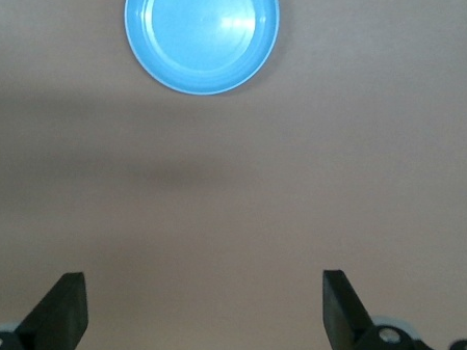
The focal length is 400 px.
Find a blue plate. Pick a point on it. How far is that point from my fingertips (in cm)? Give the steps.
Where the fingertips would meet: at (205, 276), depth: about 16.4 cm
Blue plate: at (201, 17), depth: about 53.1 cm
Ahead = object depth - fingertip depth = 53.1 - 16.4 = 36.7 cm
Right of the fingertips: about -3.0 cm
Down from the fingertips: about -21.0 cm
Straight-line distance = sqrt(ahead^2 + right^2 + down^2) = sqrt(36.7^2 + (-3.0)^2 + (-21.0)^2) = 42.4 cm
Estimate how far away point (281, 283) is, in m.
0.599
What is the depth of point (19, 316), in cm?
63.0
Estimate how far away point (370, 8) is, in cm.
52.6
